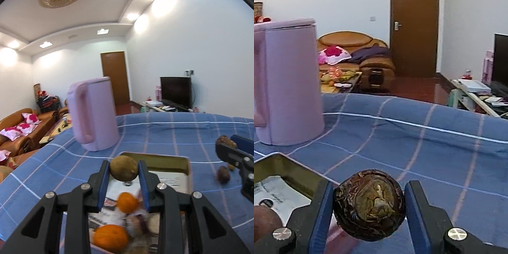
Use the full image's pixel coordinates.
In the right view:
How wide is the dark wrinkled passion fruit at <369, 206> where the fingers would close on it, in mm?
About 36 mm
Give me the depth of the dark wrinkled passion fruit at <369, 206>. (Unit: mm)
About 107 mm
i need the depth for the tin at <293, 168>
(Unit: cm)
About 29.2 cm
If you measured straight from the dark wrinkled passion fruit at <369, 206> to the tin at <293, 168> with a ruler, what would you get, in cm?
About 20.8 cm
